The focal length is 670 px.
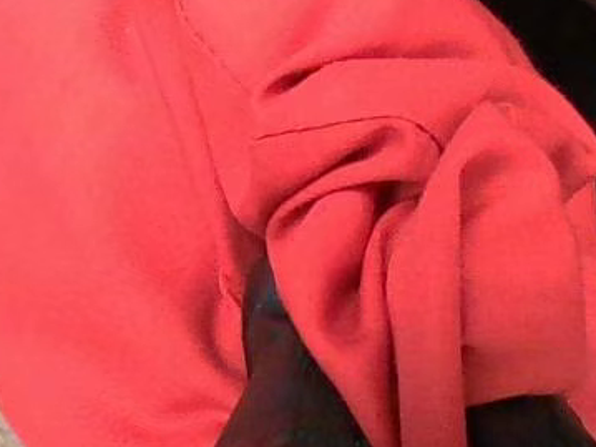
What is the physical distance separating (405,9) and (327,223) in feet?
0.10

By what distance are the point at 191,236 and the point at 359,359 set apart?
51 millimetres

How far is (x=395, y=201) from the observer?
0.233 ft

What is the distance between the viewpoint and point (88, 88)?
119 mm

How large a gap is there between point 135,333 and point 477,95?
0.07m

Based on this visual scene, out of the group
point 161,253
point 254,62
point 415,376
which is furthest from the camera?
point 161,253

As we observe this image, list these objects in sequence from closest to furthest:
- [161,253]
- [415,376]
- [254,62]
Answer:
[415,376] → [254,62] → [161,253]

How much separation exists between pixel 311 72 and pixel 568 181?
0.03 m

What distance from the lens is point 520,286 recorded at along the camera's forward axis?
2.42 inches

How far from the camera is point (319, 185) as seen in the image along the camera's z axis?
0.242 feet

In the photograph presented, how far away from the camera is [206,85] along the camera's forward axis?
0.321 feet

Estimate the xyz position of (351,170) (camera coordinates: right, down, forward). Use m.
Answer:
(0.006, -0.006, 0.072)

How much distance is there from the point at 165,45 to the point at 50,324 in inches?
2.13

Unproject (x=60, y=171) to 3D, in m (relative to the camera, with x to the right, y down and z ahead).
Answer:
(-0.044, -0.009, 0.121)

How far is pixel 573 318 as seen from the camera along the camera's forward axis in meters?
0.06

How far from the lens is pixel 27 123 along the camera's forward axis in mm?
131

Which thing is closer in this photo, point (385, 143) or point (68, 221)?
point (385, 143)

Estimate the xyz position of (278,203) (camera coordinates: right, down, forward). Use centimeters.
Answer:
(-0.2, -0.2, 7.8)

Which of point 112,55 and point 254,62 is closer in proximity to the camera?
point 254,62

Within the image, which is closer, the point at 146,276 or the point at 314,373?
the point at 314,373

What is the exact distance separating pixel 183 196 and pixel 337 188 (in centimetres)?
4.1

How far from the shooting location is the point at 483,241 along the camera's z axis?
2.50 inches

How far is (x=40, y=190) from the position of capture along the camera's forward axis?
0.12 meters
